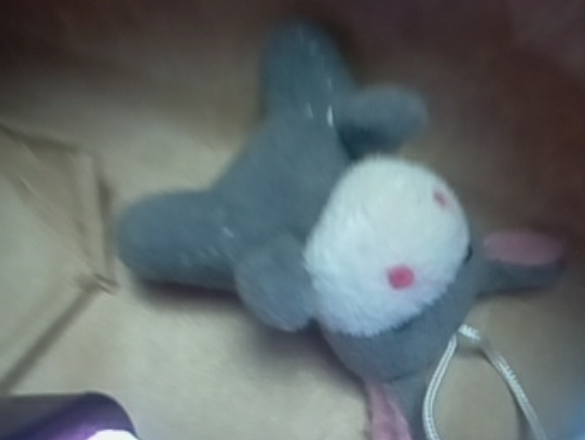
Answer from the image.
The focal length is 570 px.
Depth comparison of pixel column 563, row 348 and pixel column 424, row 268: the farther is pixel column 563, row 348.
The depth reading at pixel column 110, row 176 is 12 cm.
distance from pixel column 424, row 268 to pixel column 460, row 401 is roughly 4 cm
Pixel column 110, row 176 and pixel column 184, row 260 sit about 3 cm from each other.
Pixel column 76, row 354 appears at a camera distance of 11 cm.
